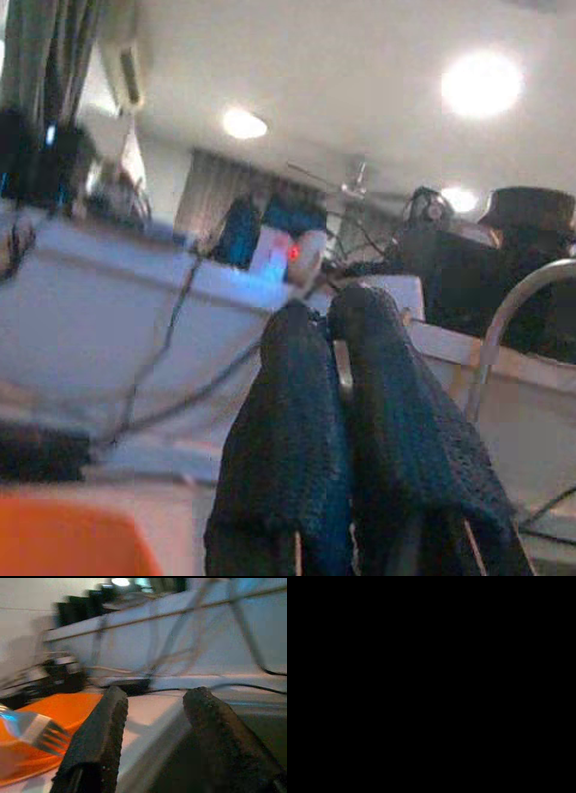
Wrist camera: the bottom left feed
Ranking pixel x=65, y=732 and the fork at x=38, y=730 by depth, the farther comes out as pixel x=65, y=732.
The estimated distance from the fork at x=38, y=730 to pixel x=122, y=717 is 156 mm.
Measured in 3D, the distance from pixel x=127, y=607 to pixel x=65, y=732 is 376 mm.
Looking through the camera, pixel x=122, y=717 is about 81 mm away.
